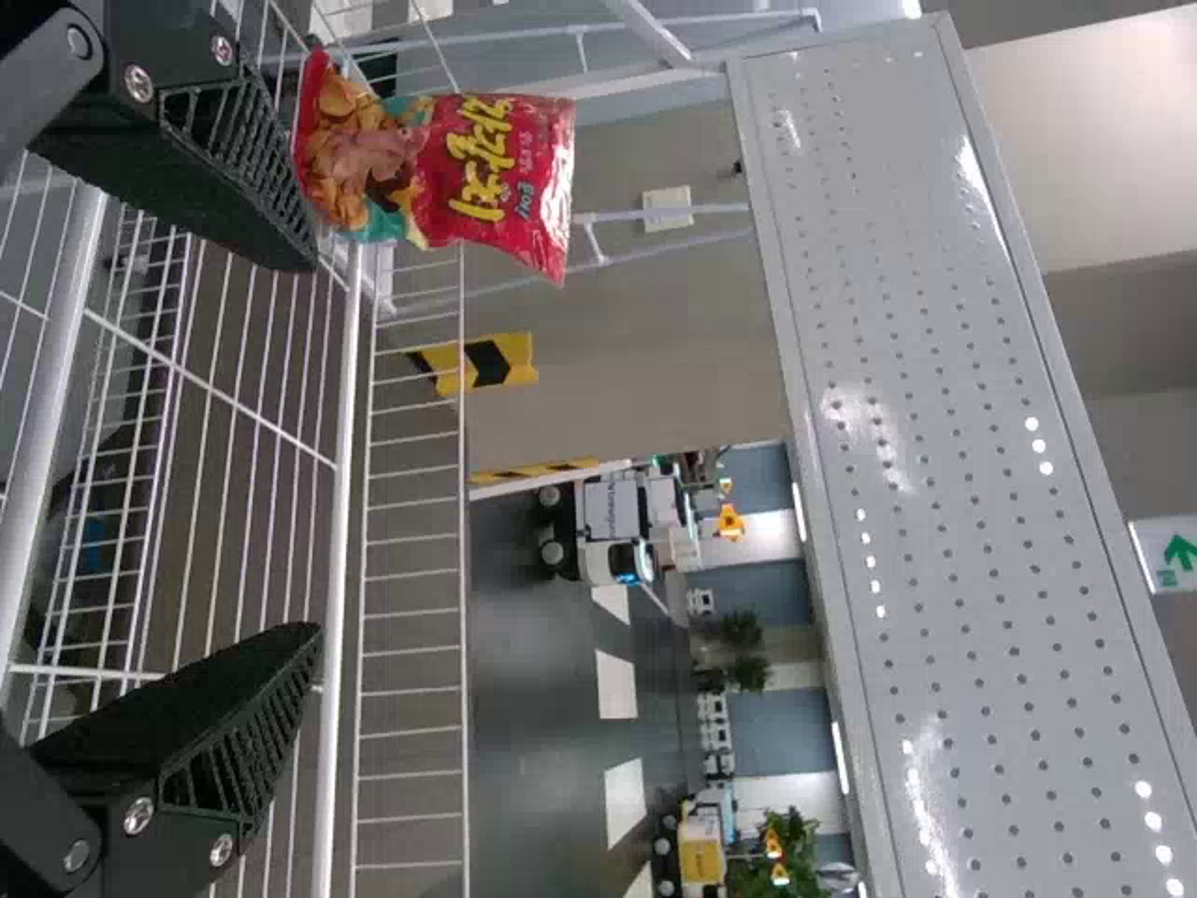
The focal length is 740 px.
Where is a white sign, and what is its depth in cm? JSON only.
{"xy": [1166, 541], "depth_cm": 221.2}
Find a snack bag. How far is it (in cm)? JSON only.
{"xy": [455, 167], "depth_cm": 55.1}
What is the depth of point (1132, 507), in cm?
224.9
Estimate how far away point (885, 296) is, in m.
0.545
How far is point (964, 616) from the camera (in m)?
0.460
